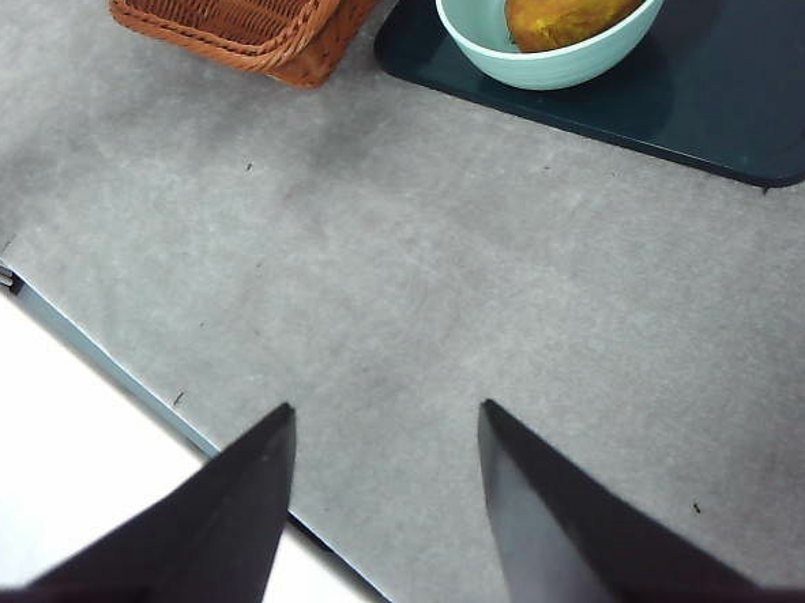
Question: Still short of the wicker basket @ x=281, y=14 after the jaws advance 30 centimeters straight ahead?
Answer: Yes.

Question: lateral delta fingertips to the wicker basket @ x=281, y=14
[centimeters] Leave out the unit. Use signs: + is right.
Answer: -7.6

